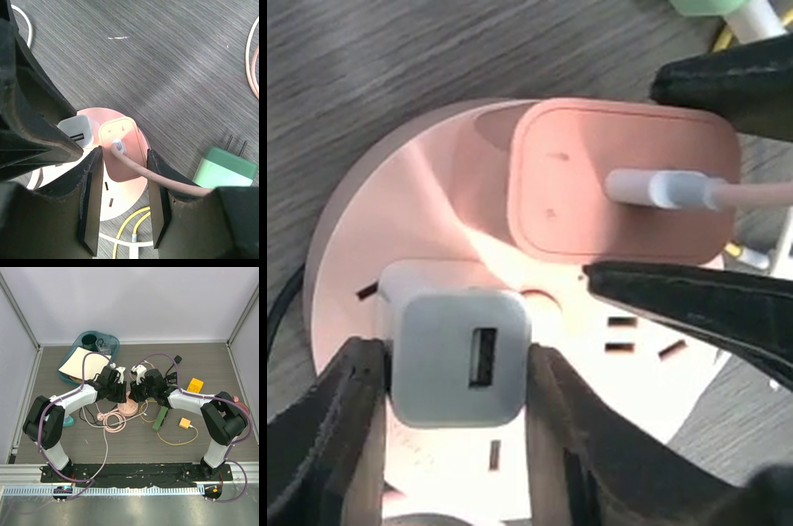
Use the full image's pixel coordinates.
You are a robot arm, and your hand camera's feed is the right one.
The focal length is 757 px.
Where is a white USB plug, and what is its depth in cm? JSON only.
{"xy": [457, 360], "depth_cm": 13.9}
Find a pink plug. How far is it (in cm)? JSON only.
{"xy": [576, 187], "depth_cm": 12.4}
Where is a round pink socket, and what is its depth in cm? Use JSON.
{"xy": [413, 196], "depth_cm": 16.1}
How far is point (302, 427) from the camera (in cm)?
9.8
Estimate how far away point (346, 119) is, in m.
0.183
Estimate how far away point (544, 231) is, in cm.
12.4
